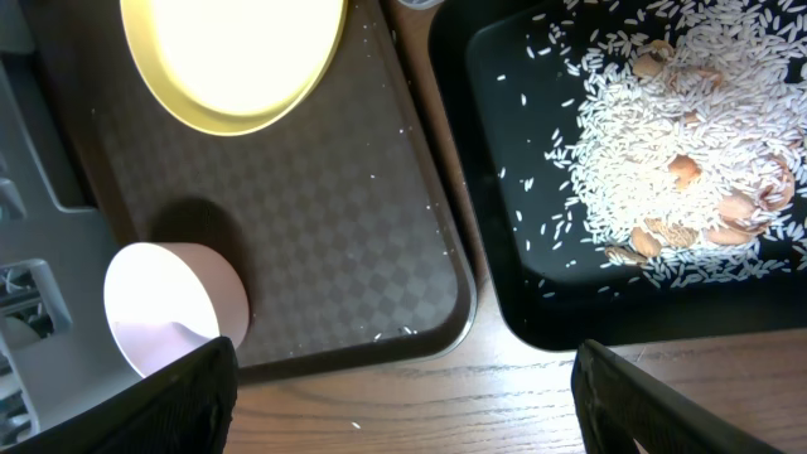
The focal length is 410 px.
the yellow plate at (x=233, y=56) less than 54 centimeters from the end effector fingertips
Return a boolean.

true

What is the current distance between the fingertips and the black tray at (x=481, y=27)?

20.0 centimeters

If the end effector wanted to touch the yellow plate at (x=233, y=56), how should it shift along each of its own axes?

12.0 centimeters to the left / 6.0 centimeters up / 24.1 centimeters forward

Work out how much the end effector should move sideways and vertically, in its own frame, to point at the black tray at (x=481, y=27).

4.4 centimeters to the right / 7.7 centimeters up

